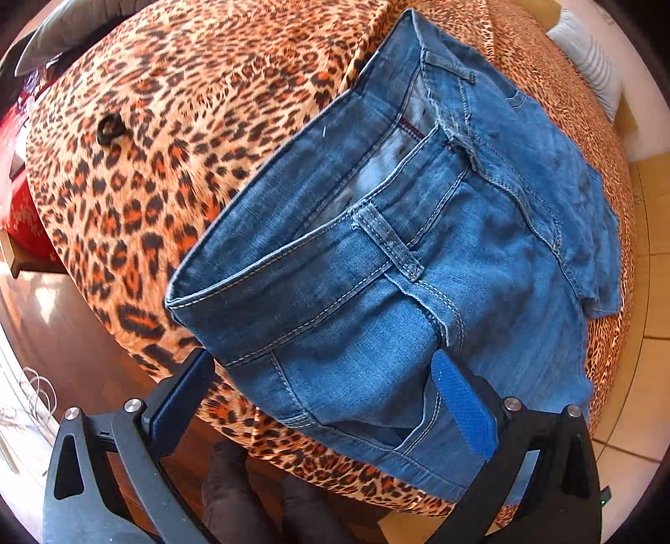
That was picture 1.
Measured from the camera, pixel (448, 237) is 15.5 centimetres away.
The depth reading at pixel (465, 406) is 8.0 centimetres.
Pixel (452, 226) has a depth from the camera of 15.6 centimetres.
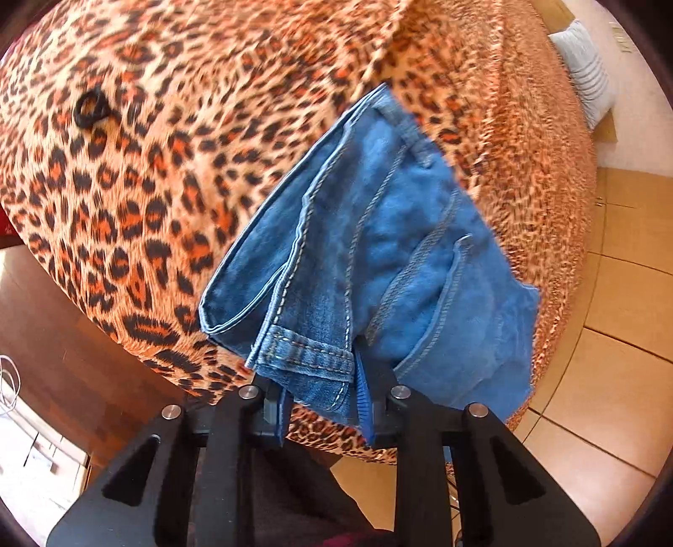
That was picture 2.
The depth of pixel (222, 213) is 15.0 centimetres.
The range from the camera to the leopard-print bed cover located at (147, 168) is 12.6 centimetres.
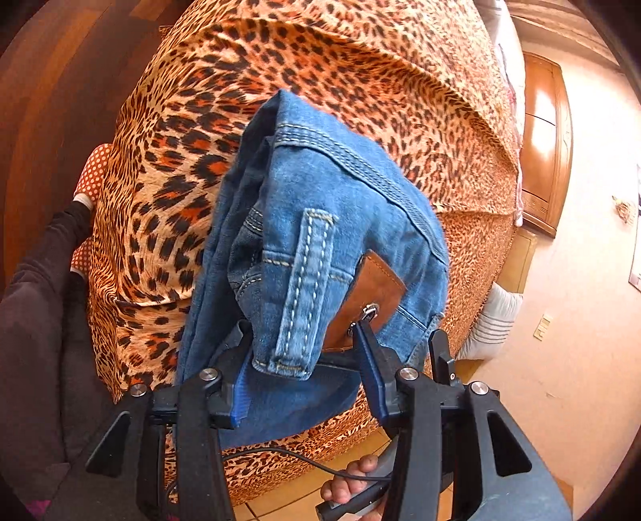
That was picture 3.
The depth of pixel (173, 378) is 14.8 centimetres.
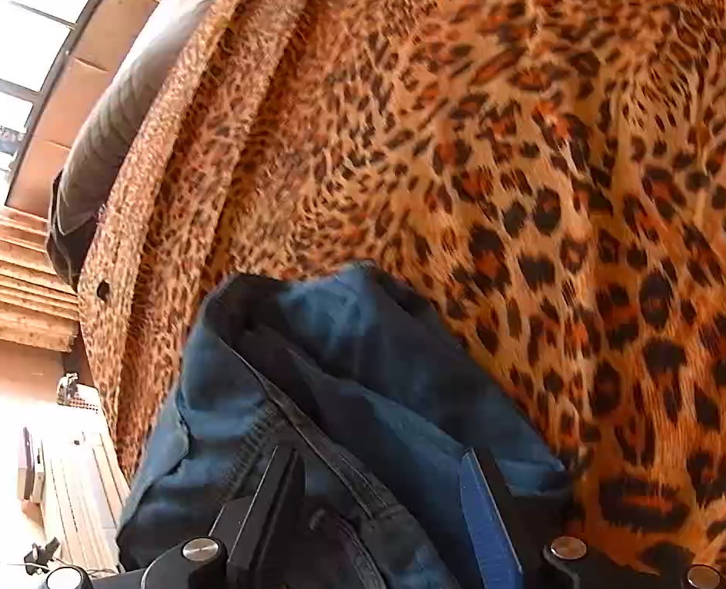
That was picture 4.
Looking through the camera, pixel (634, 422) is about 14.4 centimetres away.
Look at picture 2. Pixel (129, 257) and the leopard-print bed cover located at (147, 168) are 5.9 centimetres apart.
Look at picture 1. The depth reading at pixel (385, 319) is 13.8 centimetres.
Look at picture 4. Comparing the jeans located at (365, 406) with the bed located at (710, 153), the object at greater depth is the jeans.
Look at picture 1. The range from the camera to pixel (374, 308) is 13.8 centimetres.
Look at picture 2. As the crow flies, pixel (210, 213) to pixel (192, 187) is 2.2 centimetres.
